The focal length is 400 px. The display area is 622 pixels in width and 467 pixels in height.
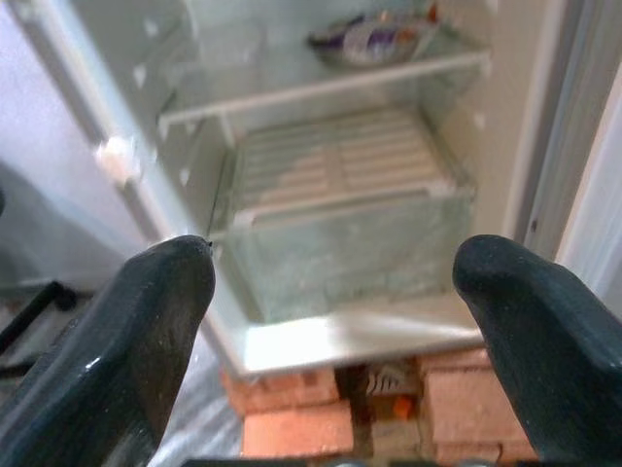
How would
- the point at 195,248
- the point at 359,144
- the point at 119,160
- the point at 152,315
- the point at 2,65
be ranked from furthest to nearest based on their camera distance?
the point at 2,65, the point at 359,144, the point at 119,160, the point at 195,248, the point at 152,315

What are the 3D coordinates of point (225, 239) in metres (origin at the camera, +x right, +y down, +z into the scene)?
(-0.124, 0.007, 0.560)

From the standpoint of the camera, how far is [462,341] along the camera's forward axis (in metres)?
0.629

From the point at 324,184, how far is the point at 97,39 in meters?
0.313

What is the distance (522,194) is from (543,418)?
1.353ft

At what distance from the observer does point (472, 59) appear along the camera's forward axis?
42.8cm

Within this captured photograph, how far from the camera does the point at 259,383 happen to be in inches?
27.31

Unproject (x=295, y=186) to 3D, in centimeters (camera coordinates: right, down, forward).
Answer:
(-2.6, -7.0, 56.9)

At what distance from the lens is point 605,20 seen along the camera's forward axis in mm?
290

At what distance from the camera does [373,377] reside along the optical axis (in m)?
0.829

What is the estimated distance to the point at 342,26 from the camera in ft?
1.641

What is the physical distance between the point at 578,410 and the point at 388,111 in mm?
685

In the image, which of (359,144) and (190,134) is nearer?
(190,134)

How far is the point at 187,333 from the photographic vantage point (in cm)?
8.8

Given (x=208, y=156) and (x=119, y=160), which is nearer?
(x=119, y=160)

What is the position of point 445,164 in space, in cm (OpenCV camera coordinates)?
(18.5, -9.8, 55.3)

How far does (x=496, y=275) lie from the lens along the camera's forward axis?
84mm

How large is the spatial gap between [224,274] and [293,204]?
6.15 inches

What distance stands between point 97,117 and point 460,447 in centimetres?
66.5

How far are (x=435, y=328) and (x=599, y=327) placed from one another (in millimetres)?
614

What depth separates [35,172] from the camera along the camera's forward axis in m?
0.863

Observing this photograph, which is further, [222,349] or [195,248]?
[222,349]

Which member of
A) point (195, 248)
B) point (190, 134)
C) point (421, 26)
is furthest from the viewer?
point (190, 134)
